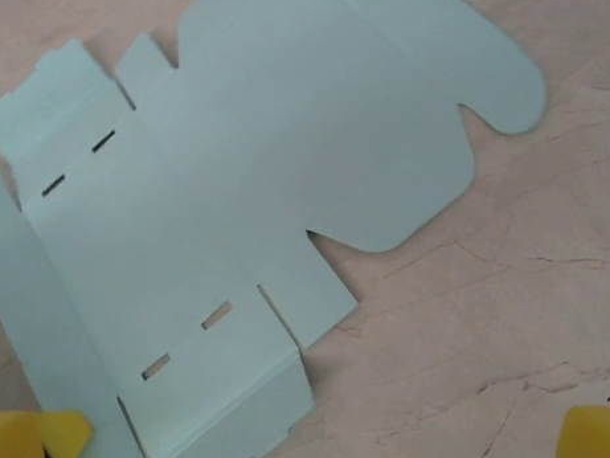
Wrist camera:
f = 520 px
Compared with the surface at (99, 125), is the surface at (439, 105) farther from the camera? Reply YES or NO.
NO.

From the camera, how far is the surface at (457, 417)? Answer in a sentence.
The camera sees the surface at (457, 417) at a depth of 22.7 cm.

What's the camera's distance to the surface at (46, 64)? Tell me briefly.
The surface at (46, 64) sits 39.1 cm from the camera.

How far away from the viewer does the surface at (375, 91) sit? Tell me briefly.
The surface at (375, 91) is at a depth of 28.8 cm.

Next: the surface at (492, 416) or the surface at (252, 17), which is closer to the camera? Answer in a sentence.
When the surface at (492, 416) and the surface at (252, 17) are compared by distance to the camera, the closer is the surface at (492, 416).

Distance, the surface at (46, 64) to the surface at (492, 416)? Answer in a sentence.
As the crow flies, the surface at (46, 64) to the surface at (492, 416) is 38.4 cm.

